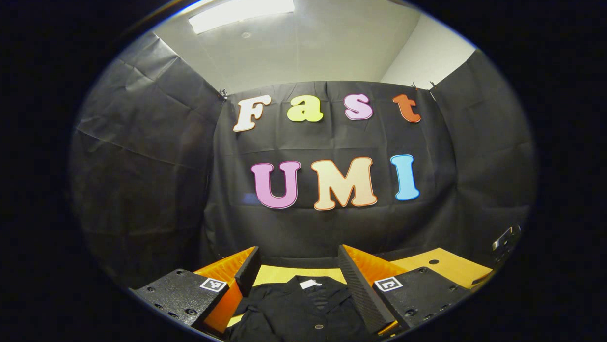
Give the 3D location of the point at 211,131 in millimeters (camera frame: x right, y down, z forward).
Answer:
(-683, -337, 983)

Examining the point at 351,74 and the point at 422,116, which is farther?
the point at 351,74

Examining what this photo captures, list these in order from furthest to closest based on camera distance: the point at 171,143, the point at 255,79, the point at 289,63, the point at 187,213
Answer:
the point at 255,79
the point at 289,63
the point at 187,213
the point at 171,143

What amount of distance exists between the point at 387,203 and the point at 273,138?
778 mm

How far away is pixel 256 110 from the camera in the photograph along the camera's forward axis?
1.007m

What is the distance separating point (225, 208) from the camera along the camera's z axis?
0.901m

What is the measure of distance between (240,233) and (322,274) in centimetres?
56.7

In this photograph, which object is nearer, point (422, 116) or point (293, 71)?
point (422, 116)

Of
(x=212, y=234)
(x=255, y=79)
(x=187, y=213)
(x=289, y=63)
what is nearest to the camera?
(x=187, y=213)

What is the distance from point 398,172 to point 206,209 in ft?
3.918

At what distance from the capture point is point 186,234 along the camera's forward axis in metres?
0.626

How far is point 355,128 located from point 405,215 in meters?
0.628

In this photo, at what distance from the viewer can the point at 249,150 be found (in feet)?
3.131

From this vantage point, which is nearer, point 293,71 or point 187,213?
point 187,213

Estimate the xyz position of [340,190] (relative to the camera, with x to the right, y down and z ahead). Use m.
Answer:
(0.191, 0.113, 0.779)

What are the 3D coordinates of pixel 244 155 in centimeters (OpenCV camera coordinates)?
(-38.3, -11.8, 95.5)

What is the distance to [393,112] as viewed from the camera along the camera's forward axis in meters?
0.798

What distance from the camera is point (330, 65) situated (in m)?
1.779

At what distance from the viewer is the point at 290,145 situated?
899 millimetres

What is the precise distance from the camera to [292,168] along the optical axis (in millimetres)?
854

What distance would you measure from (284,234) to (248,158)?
0.561 meters

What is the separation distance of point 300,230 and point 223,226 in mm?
520

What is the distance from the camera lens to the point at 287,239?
0.775 m
